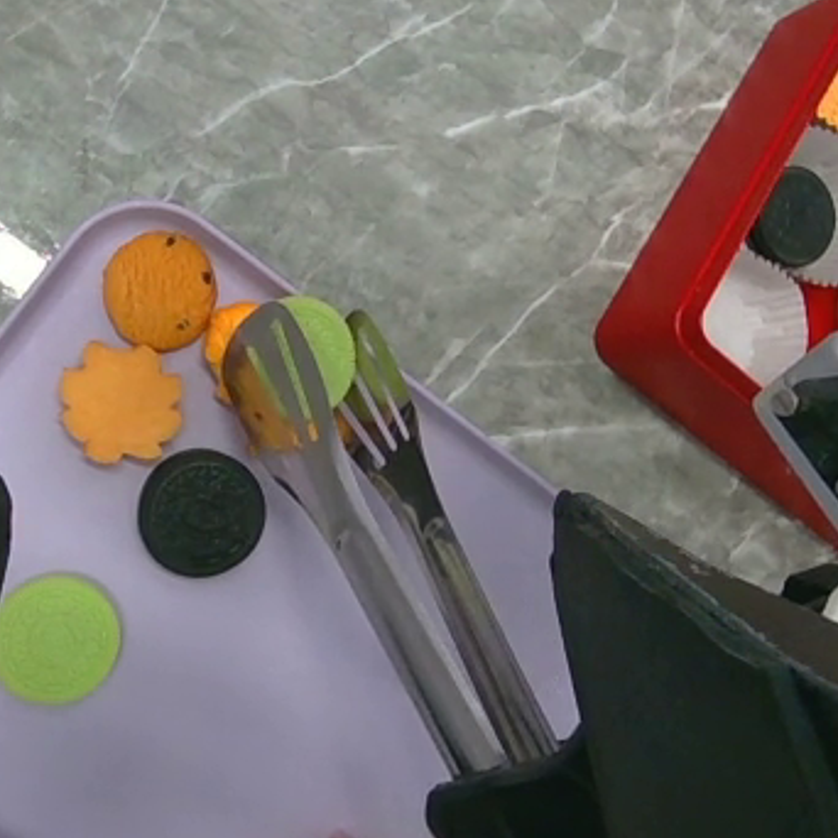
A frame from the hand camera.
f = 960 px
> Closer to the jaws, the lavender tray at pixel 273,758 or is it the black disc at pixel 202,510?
black disc
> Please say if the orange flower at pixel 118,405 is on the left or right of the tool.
left
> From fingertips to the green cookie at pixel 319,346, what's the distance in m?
0.186
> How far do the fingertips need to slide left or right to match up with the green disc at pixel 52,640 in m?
0.085 to the left
